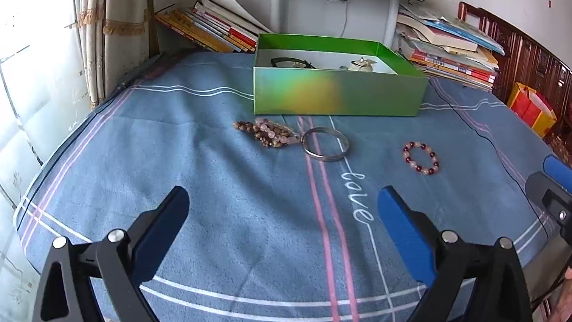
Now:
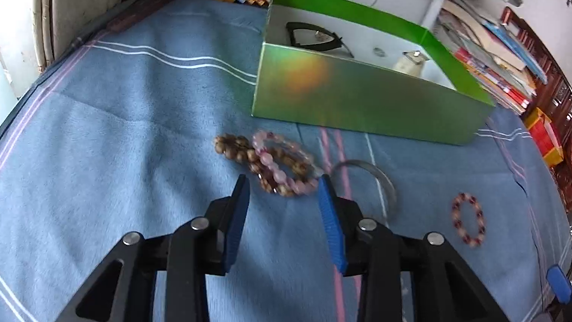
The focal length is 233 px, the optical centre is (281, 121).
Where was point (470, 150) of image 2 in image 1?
[423, 118]
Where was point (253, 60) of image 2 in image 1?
[251, 86]
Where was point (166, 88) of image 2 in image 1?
[198, 106]
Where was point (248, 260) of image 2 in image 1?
[257, 178]
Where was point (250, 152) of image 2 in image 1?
[254, 126]
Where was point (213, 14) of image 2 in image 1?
[219, 62]
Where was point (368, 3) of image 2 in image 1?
[335, 34]
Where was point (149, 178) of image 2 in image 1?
[196, 146]
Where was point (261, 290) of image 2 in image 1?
[265, 191]
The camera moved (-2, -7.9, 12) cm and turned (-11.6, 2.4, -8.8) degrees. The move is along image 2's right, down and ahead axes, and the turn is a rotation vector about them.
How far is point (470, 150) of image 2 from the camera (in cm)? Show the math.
Match in image 1: (423, 118)
Lens distortion: too large to triangulate
Depth ≈ 23.9 cm
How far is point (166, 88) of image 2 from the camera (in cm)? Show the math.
Match in image 1: (198, 106)
Lens distortion: too large to triangulate
Depth ≈ 20.7 cm
